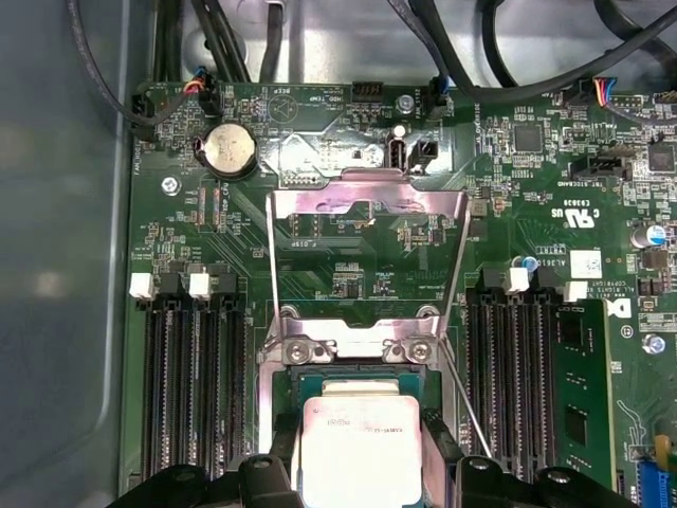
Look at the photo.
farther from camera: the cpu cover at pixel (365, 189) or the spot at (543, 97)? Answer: the spot at (543, 97)
